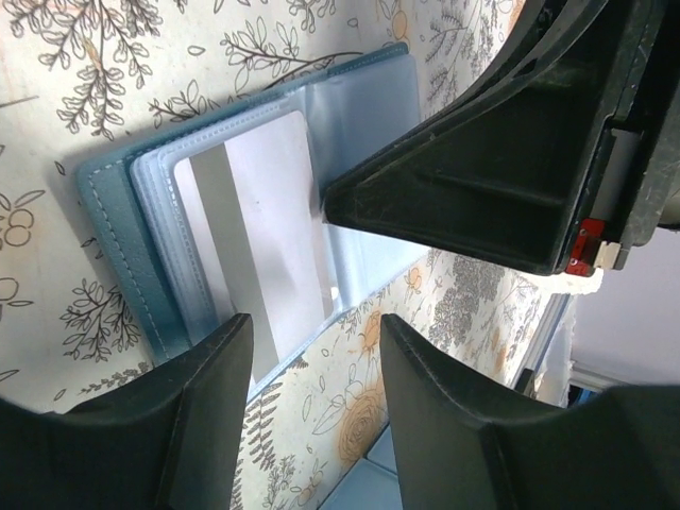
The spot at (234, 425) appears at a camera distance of one hundred eleven millimetres.
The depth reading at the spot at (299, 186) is one hundred sixty millimetres.
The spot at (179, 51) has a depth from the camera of one hundred twenty-six millimetres.
